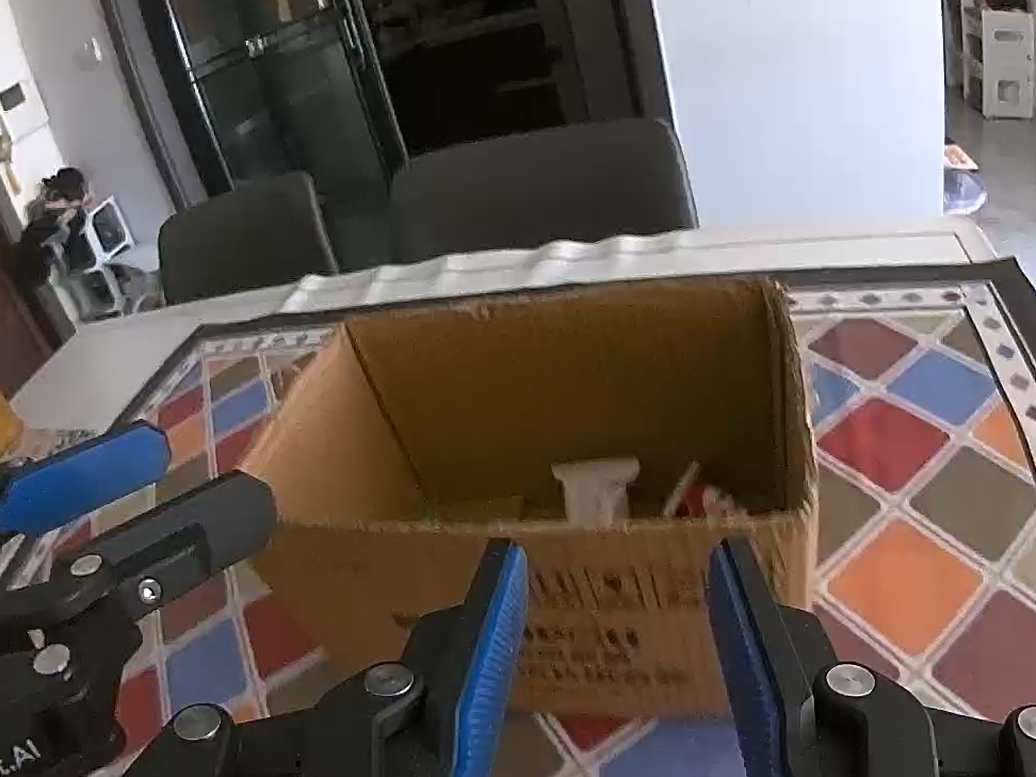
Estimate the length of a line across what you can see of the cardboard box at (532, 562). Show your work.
Physical span: about 19.6 cm
Opposite edges: (522, 296), (539, 708)
Span in the image = sqrt((539 - 522)^2 + (708 - 296)^2) = 412 px
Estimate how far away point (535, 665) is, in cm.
25.2
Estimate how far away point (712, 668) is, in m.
0.236
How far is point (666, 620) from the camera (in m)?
0.215
